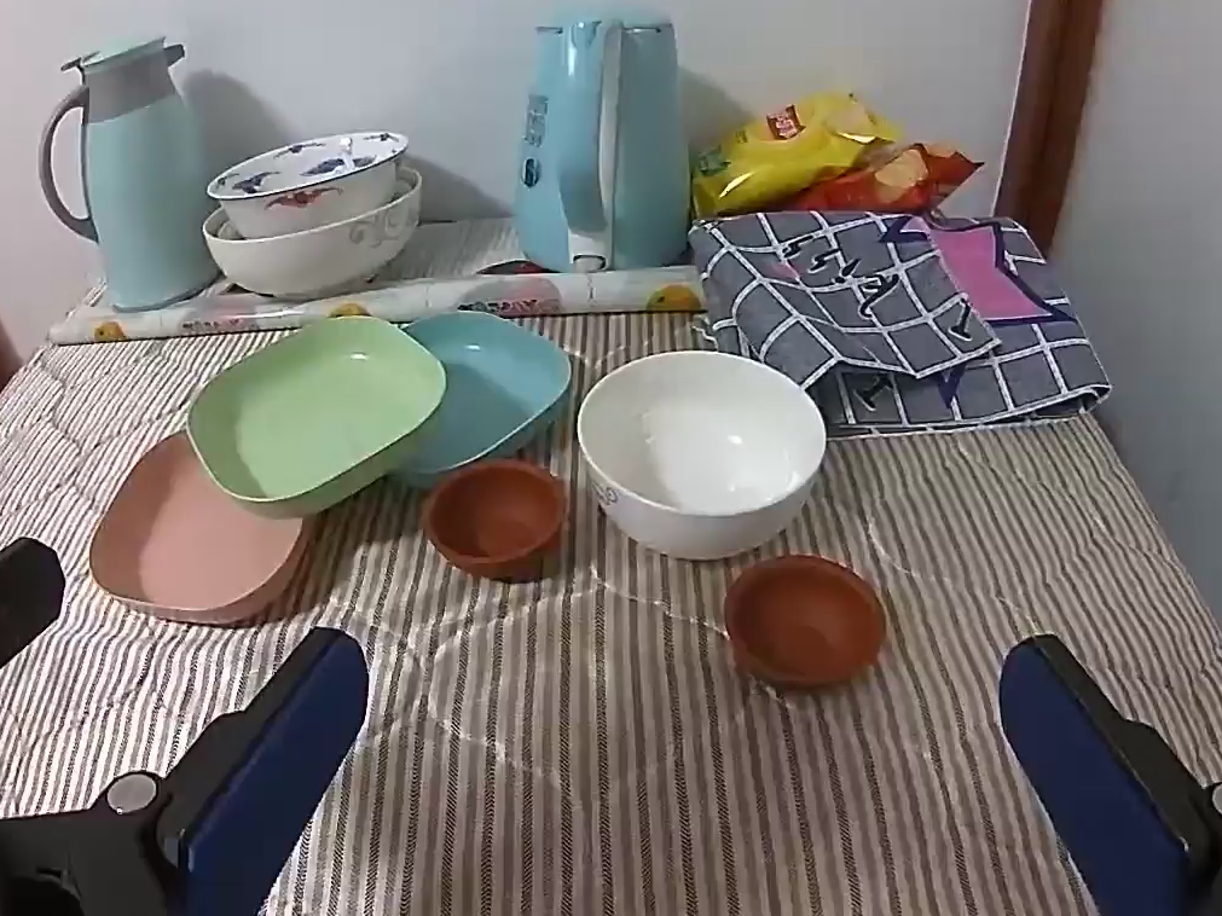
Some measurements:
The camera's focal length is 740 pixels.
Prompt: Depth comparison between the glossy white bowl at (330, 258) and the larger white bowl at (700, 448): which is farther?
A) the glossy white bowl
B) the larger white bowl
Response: A) the glossy white bowl

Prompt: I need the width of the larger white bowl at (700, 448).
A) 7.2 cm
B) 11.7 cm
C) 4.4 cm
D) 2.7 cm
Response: B) 11.7 cm

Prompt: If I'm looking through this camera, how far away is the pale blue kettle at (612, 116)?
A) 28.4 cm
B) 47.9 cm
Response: B) 47.9 cm

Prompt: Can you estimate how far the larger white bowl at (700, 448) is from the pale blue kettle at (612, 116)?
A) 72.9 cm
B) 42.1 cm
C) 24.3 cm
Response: C) 24.3 cm

